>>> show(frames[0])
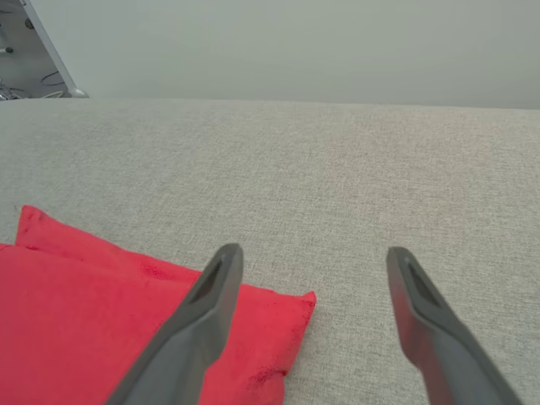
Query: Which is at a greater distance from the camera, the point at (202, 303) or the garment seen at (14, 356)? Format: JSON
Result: {"result": "garment seen at (14, 356)"}
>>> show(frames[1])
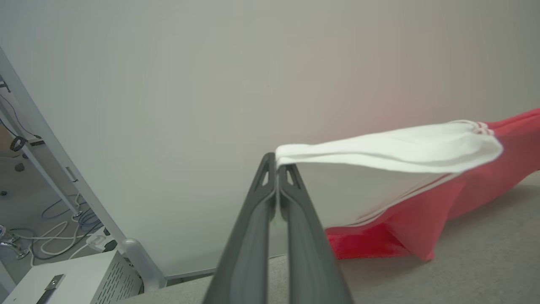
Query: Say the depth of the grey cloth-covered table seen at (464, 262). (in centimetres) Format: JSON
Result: {"result_cm": 21.5}
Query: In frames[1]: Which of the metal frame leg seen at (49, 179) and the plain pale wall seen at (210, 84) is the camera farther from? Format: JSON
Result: {"result": "metal frame leg"}
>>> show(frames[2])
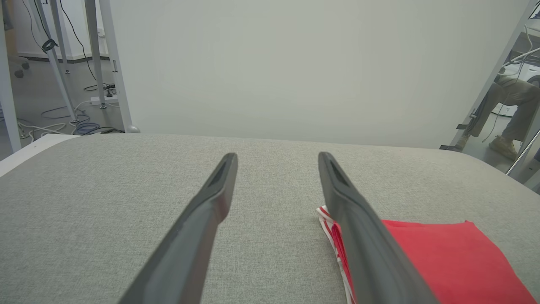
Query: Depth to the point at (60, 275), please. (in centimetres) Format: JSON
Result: {"result_cm": 18.3}
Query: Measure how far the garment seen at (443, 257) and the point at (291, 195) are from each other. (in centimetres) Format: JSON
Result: {"result_cm": 20.0}
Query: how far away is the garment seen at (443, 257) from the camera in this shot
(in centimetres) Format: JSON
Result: {"result_cm": 23.5}
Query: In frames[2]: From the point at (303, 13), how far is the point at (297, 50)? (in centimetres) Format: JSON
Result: {"result_cm": 9.5}
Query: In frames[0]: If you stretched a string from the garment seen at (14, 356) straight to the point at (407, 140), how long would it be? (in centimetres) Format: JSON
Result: {"result_cm": 33.5}
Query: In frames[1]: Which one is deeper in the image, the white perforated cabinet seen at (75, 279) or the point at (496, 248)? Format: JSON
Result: {"result": "white perforated cabinet seen at (75, 279)"}
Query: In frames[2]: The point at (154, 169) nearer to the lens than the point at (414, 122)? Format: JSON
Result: {"result": true}
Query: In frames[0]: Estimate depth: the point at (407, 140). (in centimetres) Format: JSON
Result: {"result_cm": 33.5}
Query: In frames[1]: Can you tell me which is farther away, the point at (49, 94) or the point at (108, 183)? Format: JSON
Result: {"result": "point at (108, 183)"}
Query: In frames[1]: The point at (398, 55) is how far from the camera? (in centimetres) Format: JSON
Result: {"result_cm": 34.4}
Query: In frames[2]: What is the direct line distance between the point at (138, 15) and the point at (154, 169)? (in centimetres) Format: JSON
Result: {"result_cm": 46.9}
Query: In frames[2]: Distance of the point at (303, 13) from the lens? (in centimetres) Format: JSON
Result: {"result_cm": 54.9}
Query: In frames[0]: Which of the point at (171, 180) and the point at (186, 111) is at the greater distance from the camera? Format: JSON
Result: {"result": "point at (186, 111)"}
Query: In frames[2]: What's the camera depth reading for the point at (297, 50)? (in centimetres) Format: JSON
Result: {"result_cm": 59.8}
